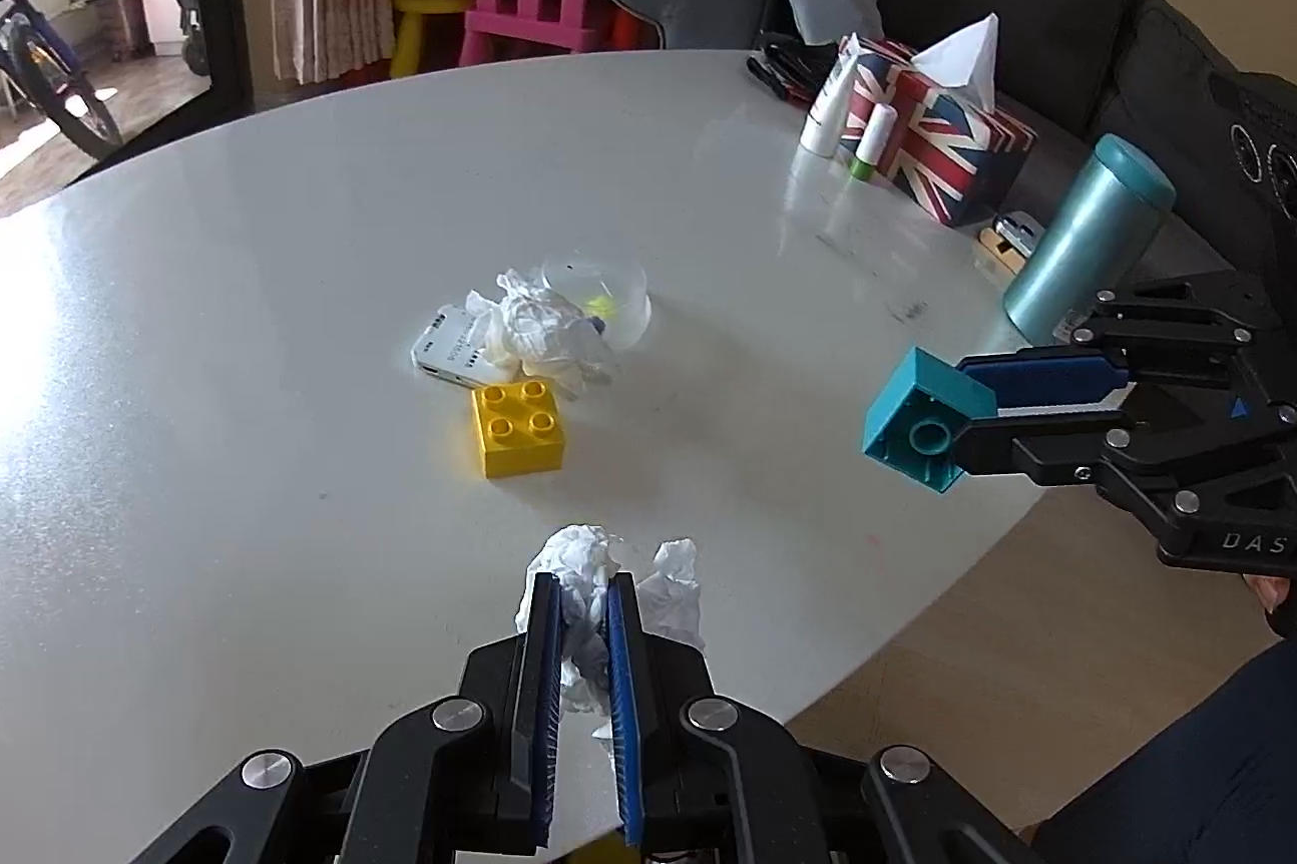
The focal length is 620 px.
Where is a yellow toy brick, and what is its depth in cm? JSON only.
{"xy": [516, 428], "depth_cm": 23.3}
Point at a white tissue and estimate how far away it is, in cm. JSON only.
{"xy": [538, 333], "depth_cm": 24.6}
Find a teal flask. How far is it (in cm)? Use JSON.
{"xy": [1045, 288], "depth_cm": 31.8}
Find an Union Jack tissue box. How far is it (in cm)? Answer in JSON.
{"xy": [951, 156], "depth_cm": 37.8}
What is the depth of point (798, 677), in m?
0.21
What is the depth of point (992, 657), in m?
0.68
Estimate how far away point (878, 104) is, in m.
0.38
